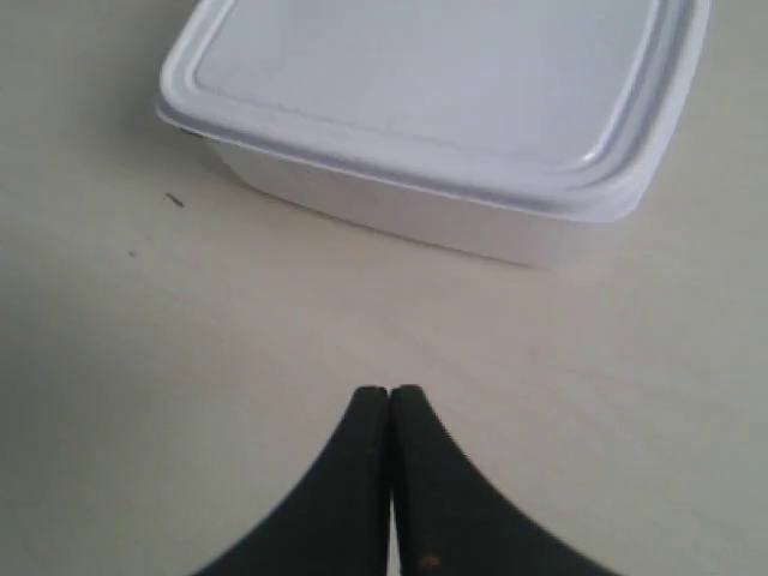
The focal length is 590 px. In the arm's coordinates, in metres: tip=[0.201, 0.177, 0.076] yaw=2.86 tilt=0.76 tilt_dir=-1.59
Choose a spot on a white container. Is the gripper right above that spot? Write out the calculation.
White container: at (499, 129)
Where the gripper would land: (447, 461)
Offset right in the image ≈ 0.026 m
Offset up in the image ≈ 0.098 m
Image right, in the arm's axes = (cos(yaw), sin(yaw)) = (cos(2.86), sin(2.86)) = (-0.961, 0.278)
Image up, in the arm's axes = (-sin(yaw), cos(yaw)) = (-0.278, -0.961)
Move = offset right * image right + offset up * image up = 0.026 * (-0.961, 0.278) + 0.098 * (-0.278, -0.961) = (-0.052, -0.087) m
Goal = tip + move = (0.201, 0.177) + (-0.052, -0.087) = (0.149, 0.090) m
Distance to move = sqrt((-0.052)^2 + (-0.087)^2) = 0.101 m
Lined up (within 0.02 m)? 0.101 >= 0.02, so no
